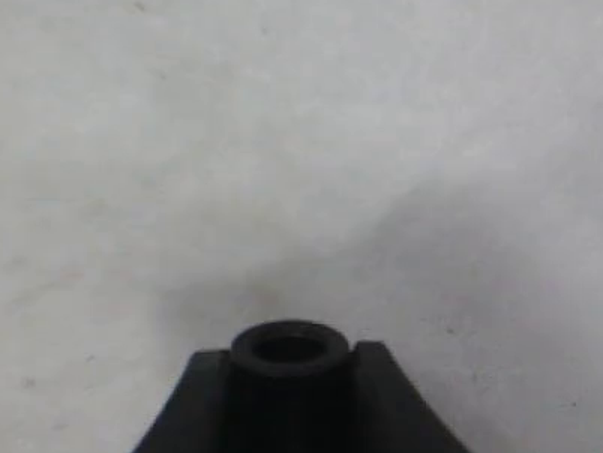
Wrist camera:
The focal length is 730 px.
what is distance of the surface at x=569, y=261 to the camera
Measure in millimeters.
140 mm.

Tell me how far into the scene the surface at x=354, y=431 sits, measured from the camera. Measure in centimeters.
9.7 cm.

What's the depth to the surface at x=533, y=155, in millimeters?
134 mm.

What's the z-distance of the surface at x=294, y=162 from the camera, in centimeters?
13.4 cm.

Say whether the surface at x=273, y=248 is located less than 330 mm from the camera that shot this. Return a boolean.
True

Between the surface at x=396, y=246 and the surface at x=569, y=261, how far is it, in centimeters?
3.2 cm.

